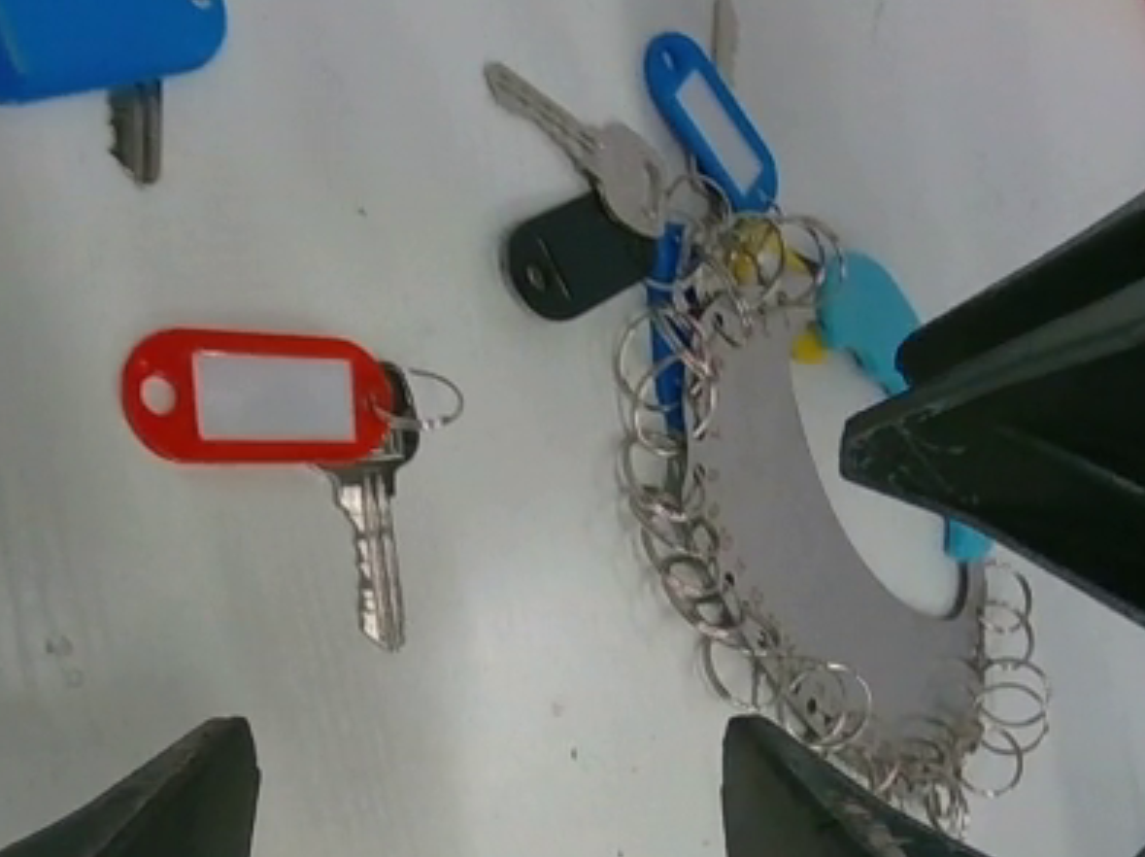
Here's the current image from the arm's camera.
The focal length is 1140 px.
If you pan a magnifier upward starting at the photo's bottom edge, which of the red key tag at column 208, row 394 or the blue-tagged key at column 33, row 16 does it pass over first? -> the red key tag
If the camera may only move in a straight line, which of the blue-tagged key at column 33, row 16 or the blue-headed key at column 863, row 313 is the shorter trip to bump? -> the blue-tagged key
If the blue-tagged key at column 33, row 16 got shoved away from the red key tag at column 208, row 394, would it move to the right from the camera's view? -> no
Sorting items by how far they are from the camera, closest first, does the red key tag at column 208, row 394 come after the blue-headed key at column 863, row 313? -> no
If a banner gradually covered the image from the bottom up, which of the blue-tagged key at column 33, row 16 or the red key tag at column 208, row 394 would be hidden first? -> the red key tag
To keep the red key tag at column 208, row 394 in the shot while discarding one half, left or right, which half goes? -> right
